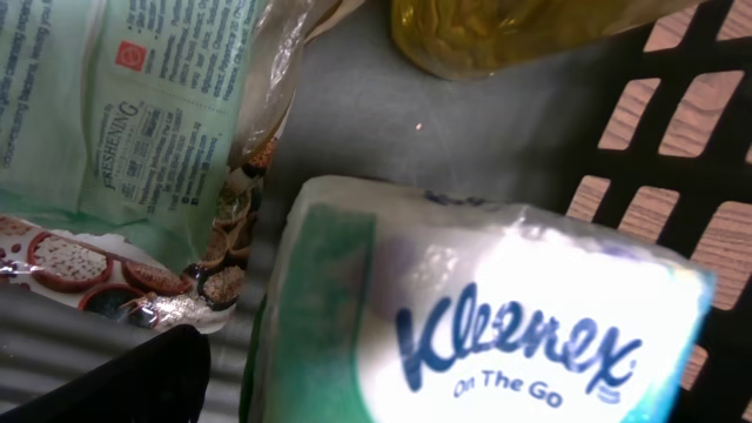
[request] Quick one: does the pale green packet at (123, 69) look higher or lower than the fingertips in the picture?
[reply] higher
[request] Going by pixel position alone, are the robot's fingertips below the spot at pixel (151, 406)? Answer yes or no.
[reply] no
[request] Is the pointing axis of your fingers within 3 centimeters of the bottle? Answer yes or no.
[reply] no
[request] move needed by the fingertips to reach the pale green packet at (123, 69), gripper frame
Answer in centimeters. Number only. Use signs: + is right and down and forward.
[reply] -5.4, -6.4, +1.6
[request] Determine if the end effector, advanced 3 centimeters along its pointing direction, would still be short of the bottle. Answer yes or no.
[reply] yes
